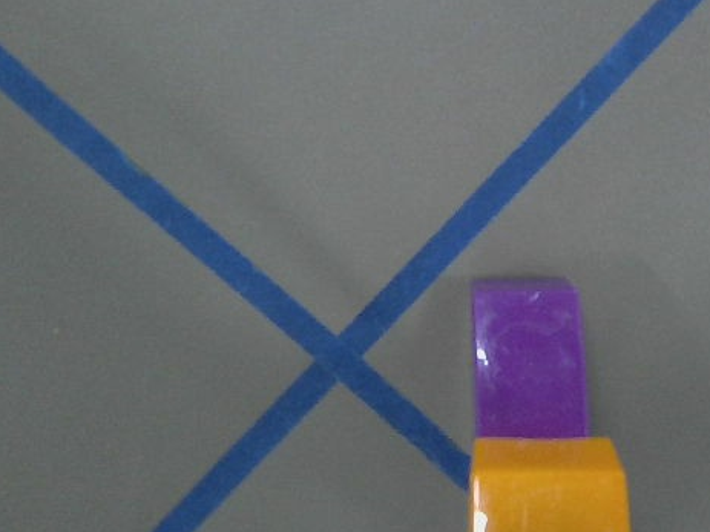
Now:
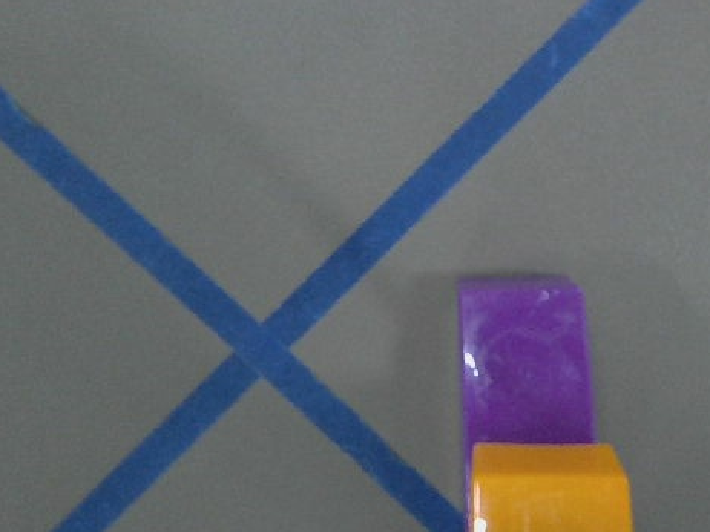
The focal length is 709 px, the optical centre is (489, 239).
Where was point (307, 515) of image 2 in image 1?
[381, 498]
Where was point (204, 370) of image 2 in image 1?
[290, 377]
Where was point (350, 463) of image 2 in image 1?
[416, 453]
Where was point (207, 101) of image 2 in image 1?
[287, 149]
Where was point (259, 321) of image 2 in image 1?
[336, 334]
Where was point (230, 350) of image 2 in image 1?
[312, 359]
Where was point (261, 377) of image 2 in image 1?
[338, 382]
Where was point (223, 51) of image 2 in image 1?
[298, 106]
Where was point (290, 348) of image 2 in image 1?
[363, 356]
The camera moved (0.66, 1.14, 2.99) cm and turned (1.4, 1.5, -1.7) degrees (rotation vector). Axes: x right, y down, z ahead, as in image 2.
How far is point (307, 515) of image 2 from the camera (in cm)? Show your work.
Match in image 1: (381, 498)
Lens distortion: small
With the camera's turn undone = (381, 498) rotated by (-1.4, -1.5, 1.7) degrees = (353, 515)
Disparity in x = 353 - 307 = 46 px
Pixels from centre = 353 - 489 = -136 px
Depth = (focal length * move right - pixels from centre * move ahead) / disparity = (709 * 0.66 - (-136) * 2.99) / 46 = (467.94 - (-406.64)) / 46 = 874.58 / 46 = 19.0 cm
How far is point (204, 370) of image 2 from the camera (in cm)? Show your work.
Match in image 1: (290, 377)
Lens distortion: small
With the camera's turn undone = (290, 377) rotated by (-1.4, -1.5, 1.7) degrees = (264, 390)
Disparity in x = 264 - 204 = 60 px
Pixels from centre = 264 - 489 = -225 px
Depth = (focal length * move right - pixels from centre * move ahead) / disparity = (709 * 0.66 - (-225) * 2.99) / 60 = (467.94 - (-672.75)) / 60 = 1140.69 / 60 = 19.0 cm
